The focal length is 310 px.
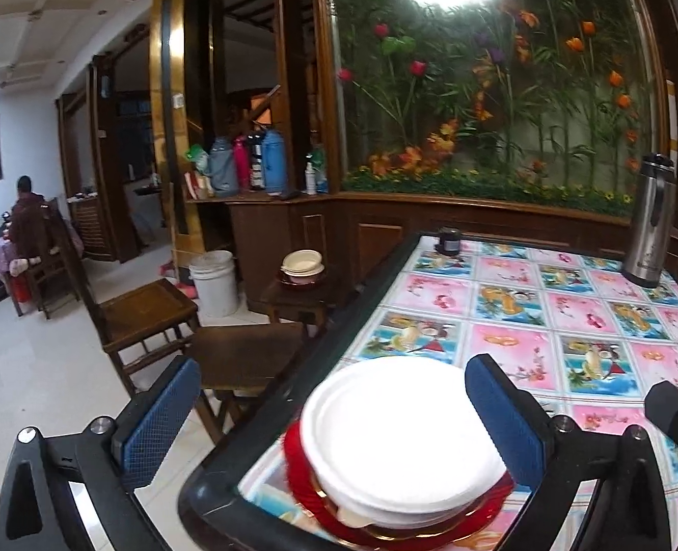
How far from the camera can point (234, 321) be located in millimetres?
1901

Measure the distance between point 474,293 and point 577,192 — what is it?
3.898 ft

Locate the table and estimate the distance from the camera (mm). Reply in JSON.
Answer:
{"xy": [577, 318], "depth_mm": 424}

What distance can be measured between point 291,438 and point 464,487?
147 mm

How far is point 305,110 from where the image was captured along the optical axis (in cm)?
161.6

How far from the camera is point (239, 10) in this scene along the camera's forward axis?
2.75 m

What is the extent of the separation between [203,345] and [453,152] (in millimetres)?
1337

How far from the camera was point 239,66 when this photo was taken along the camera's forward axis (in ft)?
12.64

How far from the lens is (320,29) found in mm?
1260

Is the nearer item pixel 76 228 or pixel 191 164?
pixel 191 164

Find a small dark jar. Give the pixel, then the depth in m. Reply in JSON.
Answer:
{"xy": [448, 240], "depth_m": 0.707}

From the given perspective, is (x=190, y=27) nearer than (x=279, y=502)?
No

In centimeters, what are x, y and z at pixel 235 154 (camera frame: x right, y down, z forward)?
(-68.1, -79.4, 187.7)

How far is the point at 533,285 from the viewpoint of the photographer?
54.9 centimetres

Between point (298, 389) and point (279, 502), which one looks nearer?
point (279, 502)

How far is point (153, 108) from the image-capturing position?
181.1 centimetres

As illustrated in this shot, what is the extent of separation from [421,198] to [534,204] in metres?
0.56

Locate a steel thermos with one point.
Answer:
(651, 221)

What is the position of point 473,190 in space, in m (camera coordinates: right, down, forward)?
(0.659, -0.406, 1.390)

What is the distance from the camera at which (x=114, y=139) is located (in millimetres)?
2693
